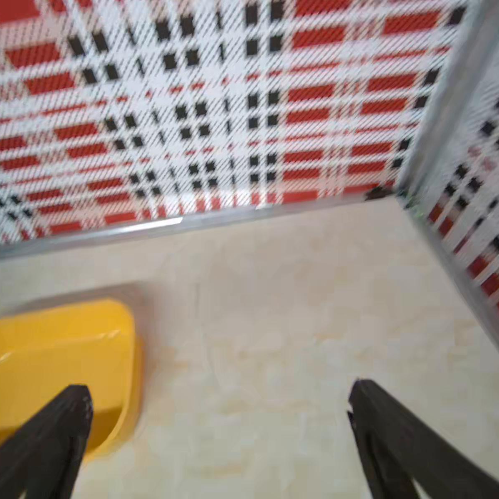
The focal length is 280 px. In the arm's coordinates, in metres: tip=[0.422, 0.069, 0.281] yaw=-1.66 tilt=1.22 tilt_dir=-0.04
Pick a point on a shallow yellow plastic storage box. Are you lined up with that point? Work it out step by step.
Shallow yellow plastic storage box: at (18, 357)
Going straight down, the gripper lands at: (250, 488)
Offset right in the image ≈ -0.318 m
Offset up in the image ≈ 0.135 m
Image right, in the arm's axes = (cos(yaw), sin(yaw)) = (cos(-1.66), sin(-1.66)) = (-0.089, -0.996)
Image up, in the arm's axes = (-sin(yaw), cos(yaw)) = (0.996, -0.089)
Move = offset right × image right + offset up × image up = -0.318 × (-0.089, -0.996) + 0.135 × (0.996, -0.089) = (0.163, 0.305) m
Goal = tip + move = (0.422, 0.069) + (0.163, 0.305) = (0.585, 0.374) m
Distance to move = √(0.163² + 0.305²) = 0.346 m
Lined up (within 0.02 m)? 0.346 ≥ 0.02, so no
